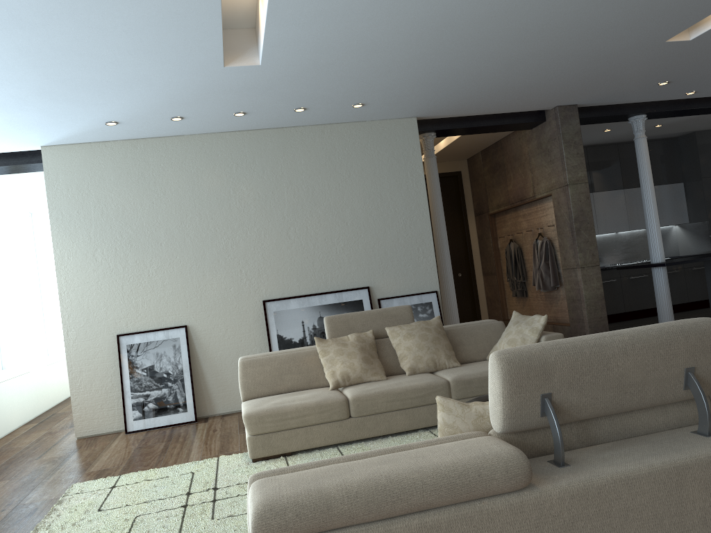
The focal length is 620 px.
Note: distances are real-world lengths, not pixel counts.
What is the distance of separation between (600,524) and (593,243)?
6.24 meters

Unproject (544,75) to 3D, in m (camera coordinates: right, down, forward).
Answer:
(1.89, -1.90, 6.14)

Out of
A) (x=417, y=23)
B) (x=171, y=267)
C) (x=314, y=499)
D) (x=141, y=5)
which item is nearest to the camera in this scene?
(x=314, y=499)

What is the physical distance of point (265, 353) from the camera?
5.26 metres

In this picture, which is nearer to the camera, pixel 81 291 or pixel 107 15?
pixel 107 15

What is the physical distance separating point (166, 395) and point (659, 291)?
20.5 feet

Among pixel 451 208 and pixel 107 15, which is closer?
pixel 107 15

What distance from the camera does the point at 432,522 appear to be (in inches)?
62.5

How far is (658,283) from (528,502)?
7.35 metres

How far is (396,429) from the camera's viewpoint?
4.60 meters

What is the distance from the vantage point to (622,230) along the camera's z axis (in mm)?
10521

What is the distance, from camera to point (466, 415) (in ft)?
6.57

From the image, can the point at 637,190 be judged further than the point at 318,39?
Yes

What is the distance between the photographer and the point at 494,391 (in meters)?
1.87

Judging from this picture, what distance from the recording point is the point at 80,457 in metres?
5.36

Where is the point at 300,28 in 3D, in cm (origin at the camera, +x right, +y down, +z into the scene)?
(-38, -165, 426)

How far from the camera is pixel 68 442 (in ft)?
20.0

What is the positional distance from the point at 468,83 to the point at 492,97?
73 centimetres

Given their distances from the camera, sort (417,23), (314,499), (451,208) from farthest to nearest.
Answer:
(451,208) > (417,23) > (314,499)

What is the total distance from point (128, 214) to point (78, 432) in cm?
227

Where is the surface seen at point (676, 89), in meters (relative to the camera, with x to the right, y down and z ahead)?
(3.85, -2.13, 7.38)

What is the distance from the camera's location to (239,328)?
21.6 ft

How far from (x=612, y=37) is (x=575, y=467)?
4.60 metres
